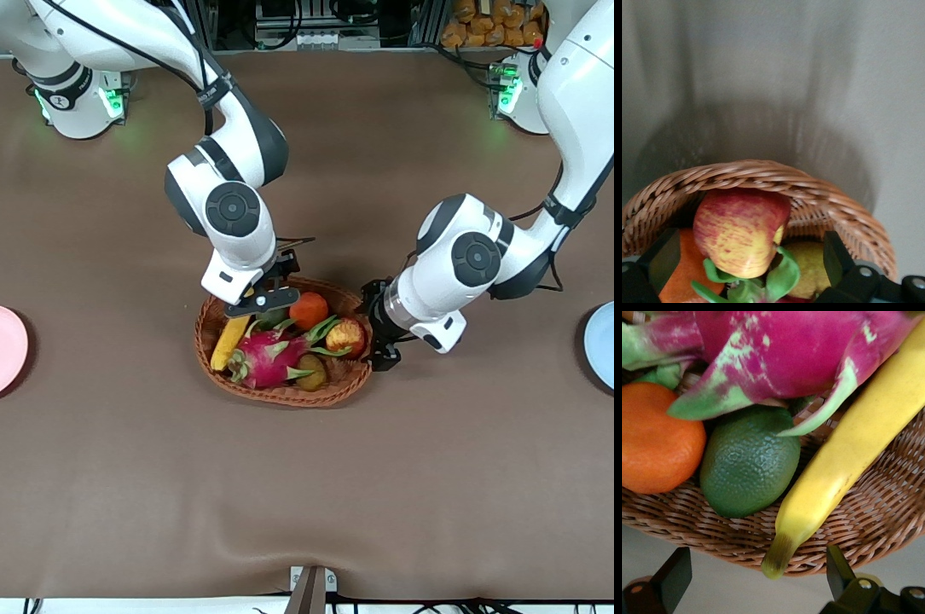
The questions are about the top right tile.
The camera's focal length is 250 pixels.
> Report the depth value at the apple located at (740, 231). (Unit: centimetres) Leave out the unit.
16
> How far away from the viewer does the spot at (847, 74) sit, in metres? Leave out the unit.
0.19
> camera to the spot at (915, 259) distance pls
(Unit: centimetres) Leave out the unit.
28
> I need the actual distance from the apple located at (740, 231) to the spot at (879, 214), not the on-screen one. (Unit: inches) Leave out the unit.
6
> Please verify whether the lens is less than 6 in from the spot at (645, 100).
No.
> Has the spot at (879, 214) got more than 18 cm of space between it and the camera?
Yes.
